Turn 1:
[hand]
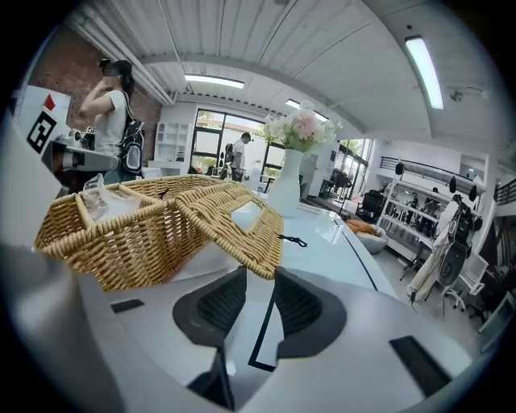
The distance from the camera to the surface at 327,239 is 0.29 m.
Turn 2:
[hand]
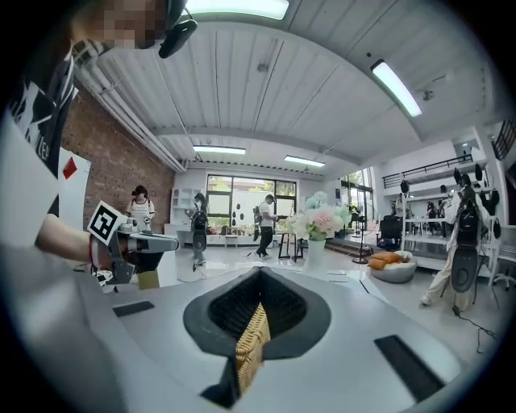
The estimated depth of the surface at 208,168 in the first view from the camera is 4.01 m.
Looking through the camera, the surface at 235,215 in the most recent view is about 4.50 m away.
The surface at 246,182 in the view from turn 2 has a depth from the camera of 4.61 m.
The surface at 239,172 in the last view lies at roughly 4.43 m from the camera.
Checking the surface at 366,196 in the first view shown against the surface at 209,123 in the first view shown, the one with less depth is the surface at 366,196 in the first view shown.
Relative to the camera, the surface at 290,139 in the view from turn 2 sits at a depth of 2.60 m.
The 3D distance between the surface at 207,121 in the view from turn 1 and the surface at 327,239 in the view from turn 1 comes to 4.69 m.
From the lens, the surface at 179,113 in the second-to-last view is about 2.82 m away.
